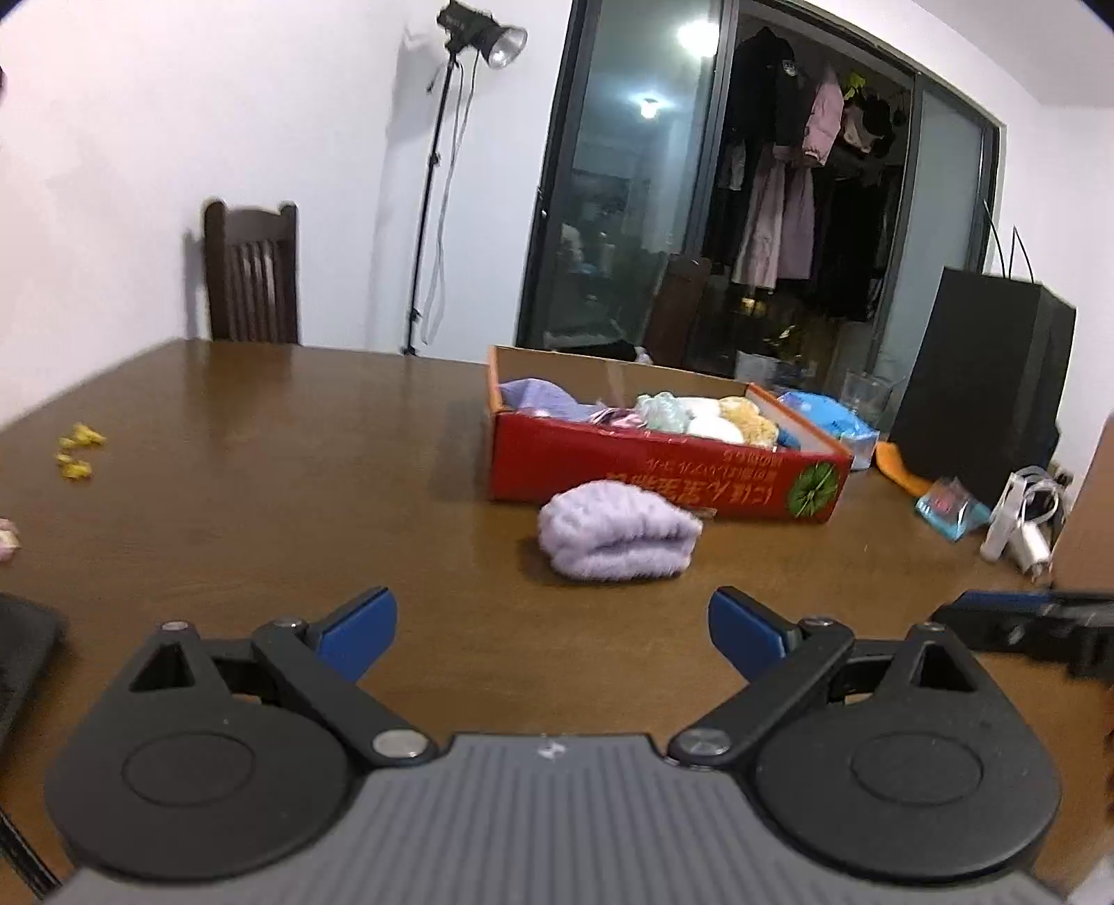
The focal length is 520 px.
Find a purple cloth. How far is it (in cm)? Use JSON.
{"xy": [601, 529], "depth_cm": 30.8}
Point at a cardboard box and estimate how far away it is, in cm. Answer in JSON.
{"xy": [539, 457], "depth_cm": 37.7}
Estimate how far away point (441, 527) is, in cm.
34.9
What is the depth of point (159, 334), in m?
0.642
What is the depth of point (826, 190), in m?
2.719
